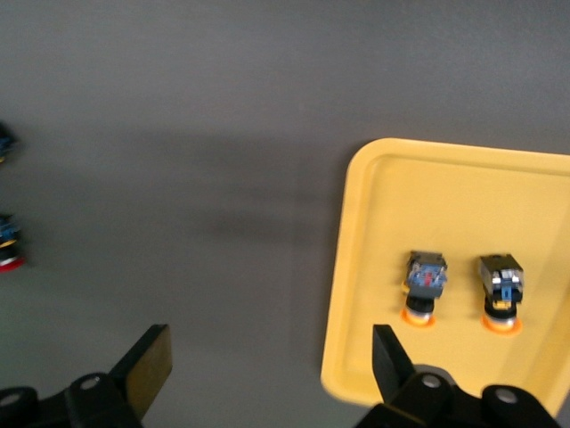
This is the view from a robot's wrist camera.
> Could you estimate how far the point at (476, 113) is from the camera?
311 millimeters.
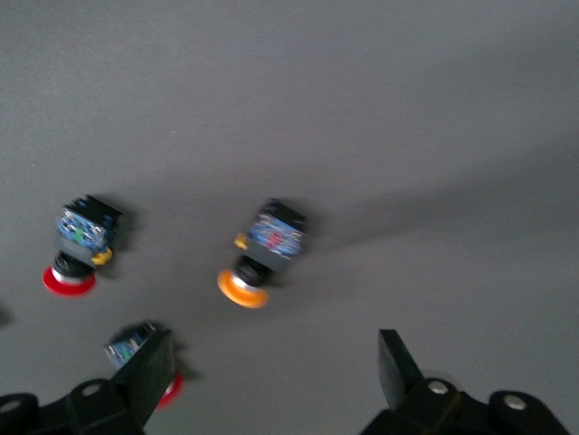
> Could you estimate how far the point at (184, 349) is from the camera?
344 millimeters.
